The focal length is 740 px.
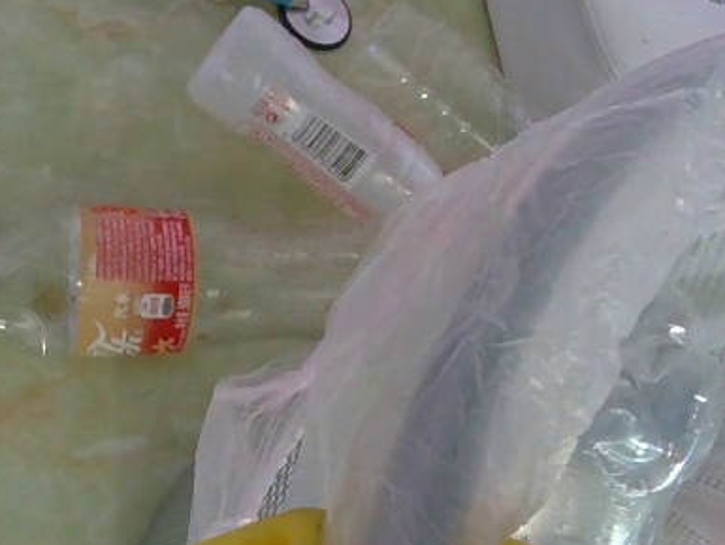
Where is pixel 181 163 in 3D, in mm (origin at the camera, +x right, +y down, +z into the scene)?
(-92, -55, 374)

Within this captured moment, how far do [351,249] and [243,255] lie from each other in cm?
6.0

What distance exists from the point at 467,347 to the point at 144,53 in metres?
0.352

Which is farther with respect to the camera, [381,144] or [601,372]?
[381,144]

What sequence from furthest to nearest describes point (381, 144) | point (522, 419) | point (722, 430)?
point (381, 144)
point (722, 430)
point (522, 419)

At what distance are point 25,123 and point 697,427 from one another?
0.310m

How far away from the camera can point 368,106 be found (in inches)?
14.62

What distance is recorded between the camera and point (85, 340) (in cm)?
29.4

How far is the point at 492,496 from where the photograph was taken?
7.2 centimetres

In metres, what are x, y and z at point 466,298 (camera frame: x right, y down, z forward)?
(0.011, 0.003, 0.082)

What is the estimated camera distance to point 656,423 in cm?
20.5

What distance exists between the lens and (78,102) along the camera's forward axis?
0.360 metres

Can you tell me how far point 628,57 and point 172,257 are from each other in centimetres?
27.4

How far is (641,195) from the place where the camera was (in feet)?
0.270

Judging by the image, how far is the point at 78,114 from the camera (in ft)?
1.174

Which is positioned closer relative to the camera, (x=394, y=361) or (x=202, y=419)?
(x=394, y=361)

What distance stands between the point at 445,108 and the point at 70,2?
0.695 ft

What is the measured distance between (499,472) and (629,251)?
29 mm

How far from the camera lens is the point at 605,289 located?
8.0 centimetres

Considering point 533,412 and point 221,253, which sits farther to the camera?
point 221,253

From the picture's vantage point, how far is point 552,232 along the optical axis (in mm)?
81

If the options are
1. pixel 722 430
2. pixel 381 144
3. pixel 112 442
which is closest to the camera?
pixel 722 430

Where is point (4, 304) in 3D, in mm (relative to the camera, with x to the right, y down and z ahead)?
(-155, 14, 317)
